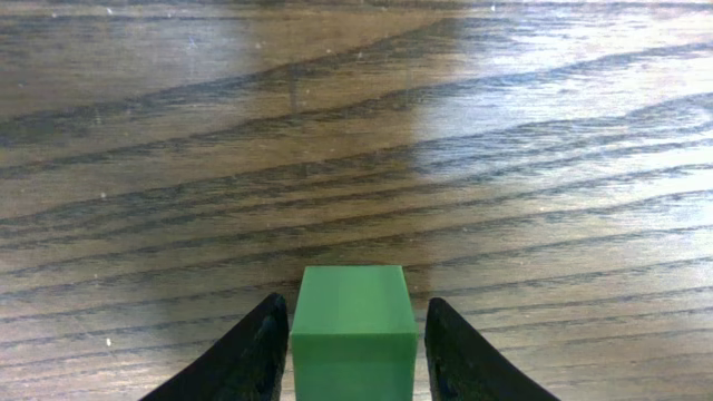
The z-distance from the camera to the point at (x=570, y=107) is 8.5 cm.
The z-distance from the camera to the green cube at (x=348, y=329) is 7.5 cm.
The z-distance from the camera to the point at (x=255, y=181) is 9.0 cm.
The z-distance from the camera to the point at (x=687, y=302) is 10.5 cm.
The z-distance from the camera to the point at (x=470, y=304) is 10.4 cm.
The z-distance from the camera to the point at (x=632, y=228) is 9.7 cm.
